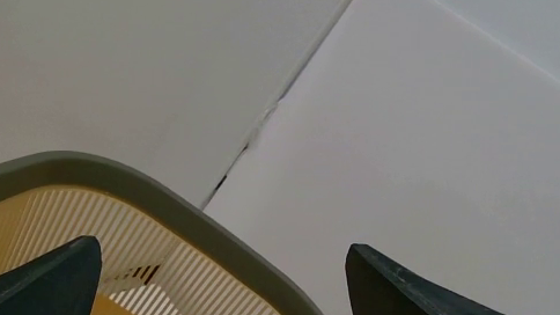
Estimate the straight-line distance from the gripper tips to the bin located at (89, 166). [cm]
17.9
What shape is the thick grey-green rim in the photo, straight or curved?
Curved, with a rounded corner
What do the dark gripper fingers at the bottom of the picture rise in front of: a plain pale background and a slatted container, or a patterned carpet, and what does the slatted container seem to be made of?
They are in front of a plain pale background and a slatted container, which seems to be made of plastic.
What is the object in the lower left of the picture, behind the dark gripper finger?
It is a slatted basket or bin with a thick rim.
